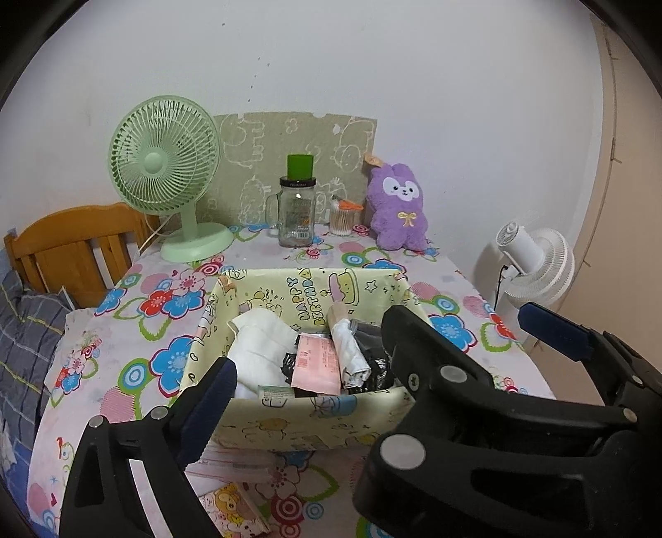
Query: Say which is nearer to the lens: the green lid at (300, 167) or the pink packet at (317, 362).
Result: the pink packet
Query: Report the depth value at the yellow cartoon-print fabric box at (290, 422). In cm, please. Round it. Write numbers in words.
Result: fifteen centimetres
Query: Is the green desk fan at (166, 174) or the white floor fan at (534, 265) the nearer one?
Result: the green desk fan
Query: Kindly provide the distance between the white floor fan at (534, 265) and the folded umbrella at (348, 348). In cm, please. Round it. Write numbers in words.
Result: seventy centimetres
Query: What's the z-distance of the folded umbrella at (348, 348) from the camera, in cm? Round it. Write numbers in words.
Result: twenty-one centimetres
Query: How much distance separates the camera from the cotton-swab jar at (344, 219), in cm? Round it. Write numbers in words.
Result: fifty-six centimetres
Query: The purple plush rabbit at (397, 207) and the white cloth at (259, 352): which of them is farther from the lens?
Result: the purple plush rabbit
